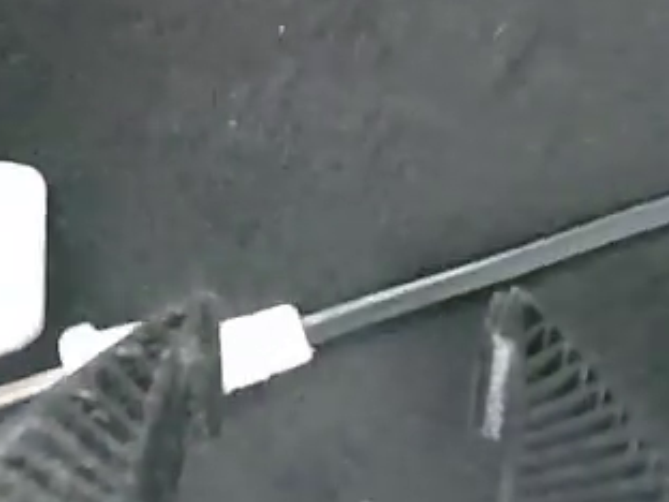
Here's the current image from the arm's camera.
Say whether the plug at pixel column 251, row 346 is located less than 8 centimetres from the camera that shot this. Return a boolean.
False
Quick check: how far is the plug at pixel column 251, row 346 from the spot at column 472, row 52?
~6.3 centimetres.
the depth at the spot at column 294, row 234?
~16.8 centimetres.
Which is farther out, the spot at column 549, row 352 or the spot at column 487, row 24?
The spot at column 487, row 24.
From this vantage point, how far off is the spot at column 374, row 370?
~17.1 centimetres.
